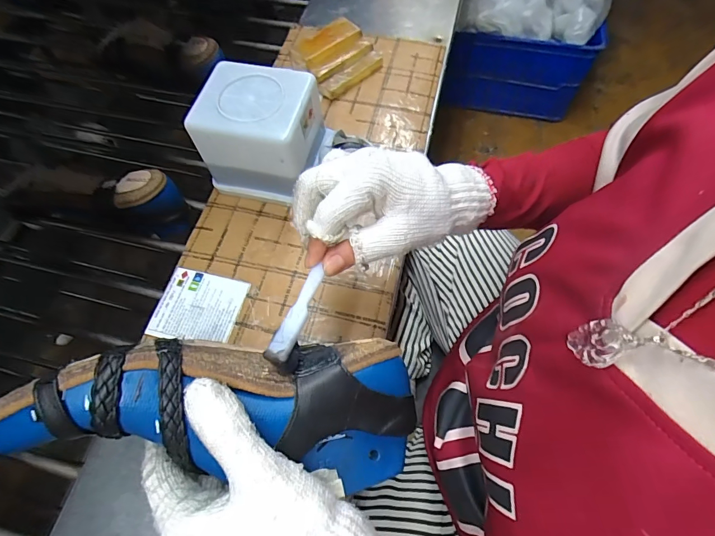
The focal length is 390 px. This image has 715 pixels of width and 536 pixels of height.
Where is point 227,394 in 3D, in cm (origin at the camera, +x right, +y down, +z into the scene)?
(-7.0, 6.9, 21.0)

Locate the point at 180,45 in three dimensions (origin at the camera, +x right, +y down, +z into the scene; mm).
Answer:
(-258, -324, 565)

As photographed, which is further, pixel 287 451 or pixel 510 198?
pixel 510 198

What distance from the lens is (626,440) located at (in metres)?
0.14

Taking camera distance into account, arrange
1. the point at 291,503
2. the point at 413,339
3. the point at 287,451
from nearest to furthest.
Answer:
the point at 291,503
the point at 287,451
the point at 413,339

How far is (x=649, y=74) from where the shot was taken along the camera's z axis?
5.685ft

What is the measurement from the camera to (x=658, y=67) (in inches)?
68.79

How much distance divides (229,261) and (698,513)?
39.3 cm

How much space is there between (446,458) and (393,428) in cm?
12.4

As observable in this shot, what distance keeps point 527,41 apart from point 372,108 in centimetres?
112.5

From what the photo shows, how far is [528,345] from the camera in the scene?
8.20 inches

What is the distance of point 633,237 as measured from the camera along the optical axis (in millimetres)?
175

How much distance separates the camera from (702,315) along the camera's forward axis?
0.13 m

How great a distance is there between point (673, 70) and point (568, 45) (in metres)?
0.87

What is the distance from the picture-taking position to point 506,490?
19.0cm

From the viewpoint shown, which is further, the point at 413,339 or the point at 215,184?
the point at 413,339

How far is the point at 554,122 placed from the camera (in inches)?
62.43

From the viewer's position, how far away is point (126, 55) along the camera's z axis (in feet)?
1.88

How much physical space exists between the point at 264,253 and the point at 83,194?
231mm

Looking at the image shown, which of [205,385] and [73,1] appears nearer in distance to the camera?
[205,385]

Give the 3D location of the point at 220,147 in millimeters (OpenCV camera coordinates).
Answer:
(-135, -119, 382)

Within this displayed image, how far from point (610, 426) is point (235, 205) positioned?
40.7cm

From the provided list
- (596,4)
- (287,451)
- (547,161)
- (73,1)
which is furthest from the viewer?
(596,4)
